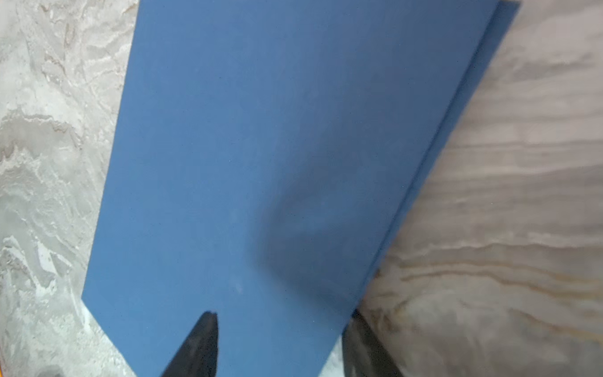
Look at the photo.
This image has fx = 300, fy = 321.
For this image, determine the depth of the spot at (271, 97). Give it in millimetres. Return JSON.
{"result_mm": 105}
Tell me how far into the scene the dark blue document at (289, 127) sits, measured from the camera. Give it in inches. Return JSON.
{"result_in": 4.1}
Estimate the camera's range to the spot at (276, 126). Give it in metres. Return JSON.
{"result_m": 0.106}
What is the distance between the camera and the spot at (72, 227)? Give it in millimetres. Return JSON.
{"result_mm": 200}
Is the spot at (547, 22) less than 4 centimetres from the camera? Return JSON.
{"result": false}
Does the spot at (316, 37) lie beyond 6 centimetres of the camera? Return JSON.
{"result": true}
